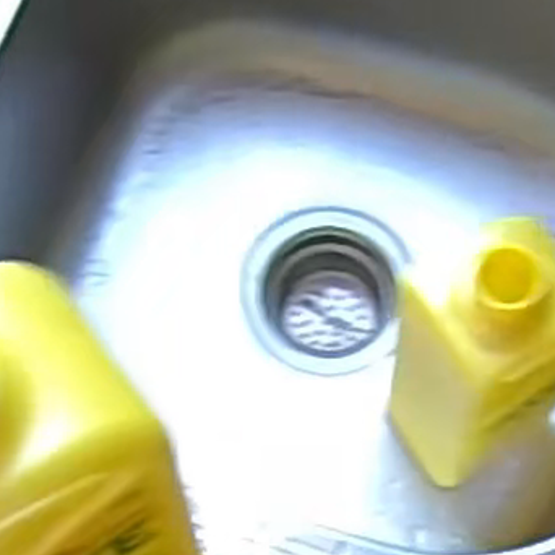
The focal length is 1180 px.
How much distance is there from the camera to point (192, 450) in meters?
0.82

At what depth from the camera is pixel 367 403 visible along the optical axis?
2.594 ft

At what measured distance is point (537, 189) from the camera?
0.75 meters

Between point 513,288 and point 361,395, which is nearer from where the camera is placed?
point 513,288

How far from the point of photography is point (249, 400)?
32.20 inches

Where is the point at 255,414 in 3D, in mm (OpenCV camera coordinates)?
(-15, 96, 818)

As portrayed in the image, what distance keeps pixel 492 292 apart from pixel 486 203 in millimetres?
282

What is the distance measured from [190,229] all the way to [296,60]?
0.13 meters

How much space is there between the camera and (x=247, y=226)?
0.80 metres

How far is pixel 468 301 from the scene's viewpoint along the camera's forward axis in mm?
508

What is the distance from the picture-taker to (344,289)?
799 mm

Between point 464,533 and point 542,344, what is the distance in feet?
0.73

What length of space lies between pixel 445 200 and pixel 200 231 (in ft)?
0.54

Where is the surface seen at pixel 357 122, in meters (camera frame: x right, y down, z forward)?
(0.054, -0.104, 0.795)

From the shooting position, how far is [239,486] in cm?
82.2

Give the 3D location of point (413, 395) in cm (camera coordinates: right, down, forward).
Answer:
(8.1, 7.1, 70.0)

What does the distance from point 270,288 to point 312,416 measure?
105mm

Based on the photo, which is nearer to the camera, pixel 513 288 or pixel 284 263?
pixel 513 288

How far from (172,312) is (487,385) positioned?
1.149ft

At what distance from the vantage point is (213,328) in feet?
2.67
